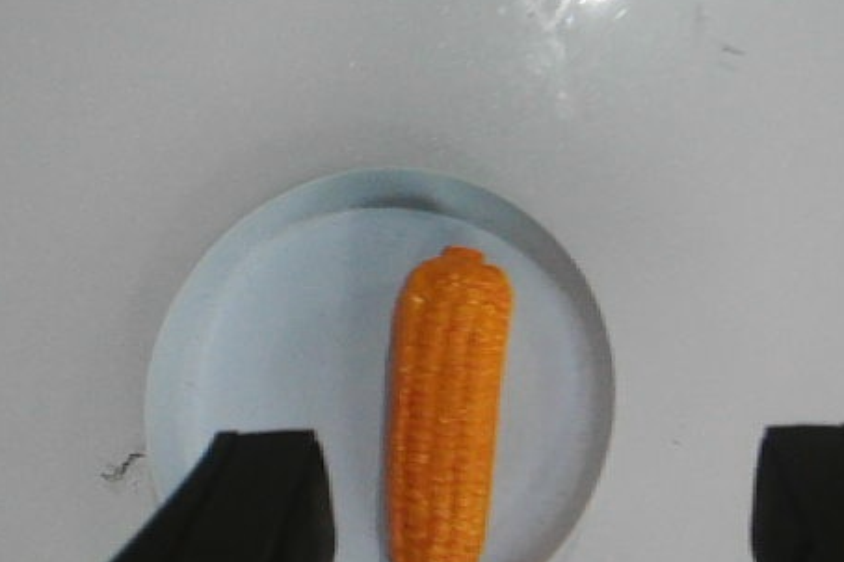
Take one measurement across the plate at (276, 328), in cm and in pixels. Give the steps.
Actual size ~ 18.6 cm
Edges: (213, 244), (562, 540)
Apparent size = sqrt((562 - 213)**2 + (540 - 244)**2) = 458 px
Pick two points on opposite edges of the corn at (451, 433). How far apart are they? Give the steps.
Actual size ~ 4.0 cm
Edges: (390, 427), (495, 438)
Apparent size = sqrt((495 - 390)**2 + (438 - 427)**2) = 106 px
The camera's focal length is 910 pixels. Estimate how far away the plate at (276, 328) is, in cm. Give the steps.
Depth = focal length * actual size / apparent size = 910 * 18.6 / 458 = 37.0 cm
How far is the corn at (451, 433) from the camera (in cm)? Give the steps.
Depth = focal length * actual size / apparent size = 910 * 4.0 / 106 = 34.3 cm
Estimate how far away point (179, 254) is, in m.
0.384
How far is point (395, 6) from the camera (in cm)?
41.0
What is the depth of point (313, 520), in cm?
10.5
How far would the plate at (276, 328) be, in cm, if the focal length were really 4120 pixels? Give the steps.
Depth = focal length * actual size / apparent size = 4120 * 18.6 / 458 = 167.3 cm
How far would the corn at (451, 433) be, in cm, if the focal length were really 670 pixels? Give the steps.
Depth = focal length * actual size / apparent size = 670 * 4.0 / 106 = 25.3 cm
